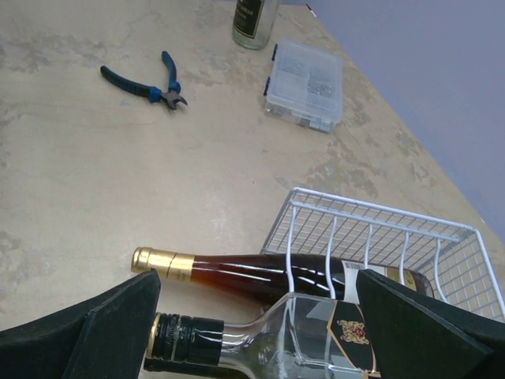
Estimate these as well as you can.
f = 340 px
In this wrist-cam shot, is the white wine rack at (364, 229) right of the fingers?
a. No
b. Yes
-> b
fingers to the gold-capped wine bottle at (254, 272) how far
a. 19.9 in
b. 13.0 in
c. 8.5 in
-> c
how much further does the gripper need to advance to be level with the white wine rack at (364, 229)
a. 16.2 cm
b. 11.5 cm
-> a
